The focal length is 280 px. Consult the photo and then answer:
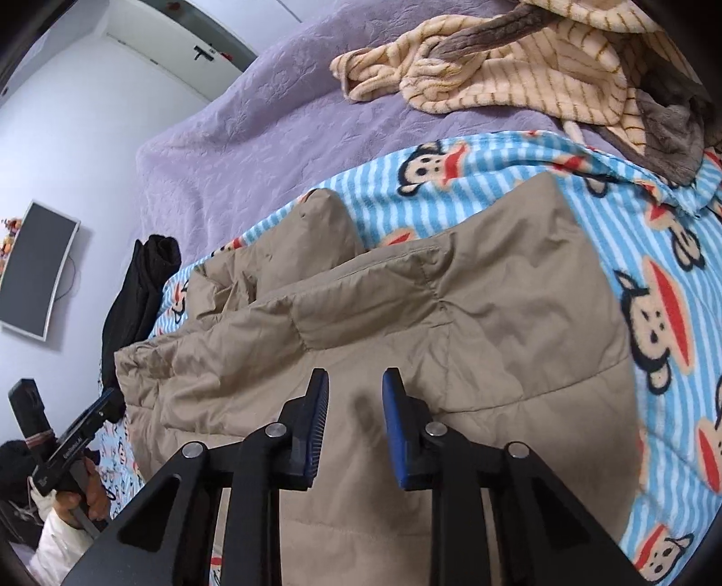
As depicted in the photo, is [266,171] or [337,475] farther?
[266,171]

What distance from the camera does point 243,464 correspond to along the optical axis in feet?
0.200

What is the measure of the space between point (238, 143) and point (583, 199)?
66.1 cm

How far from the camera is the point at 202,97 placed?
173.3 centimetres

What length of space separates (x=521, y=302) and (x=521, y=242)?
32mm

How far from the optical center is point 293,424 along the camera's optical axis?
8.3 centimetres

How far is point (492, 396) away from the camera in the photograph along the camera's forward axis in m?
0.117

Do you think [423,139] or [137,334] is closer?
[423,139]

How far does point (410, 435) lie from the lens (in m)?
0.076

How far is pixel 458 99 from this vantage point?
9.81 inches

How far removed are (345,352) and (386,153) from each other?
25.5 cm

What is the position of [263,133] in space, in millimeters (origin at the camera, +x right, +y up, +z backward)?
(-202, 384, -499)

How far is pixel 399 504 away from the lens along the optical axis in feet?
0.363

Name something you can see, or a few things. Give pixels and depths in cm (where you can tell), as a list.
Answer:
- blue striped monkey-print blanket [655,279]
- tan padded jacket [406,324]: 16.1 cm
- wall screen [35,270]

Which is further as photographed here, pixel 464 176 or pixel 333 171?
pixel 333 171

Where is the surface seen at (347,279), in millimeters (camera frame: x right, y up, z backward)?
(-5, 16, -154)

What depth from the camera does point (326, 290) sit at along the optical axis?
0.517ft

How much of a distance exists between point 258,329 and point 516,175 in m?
0.232
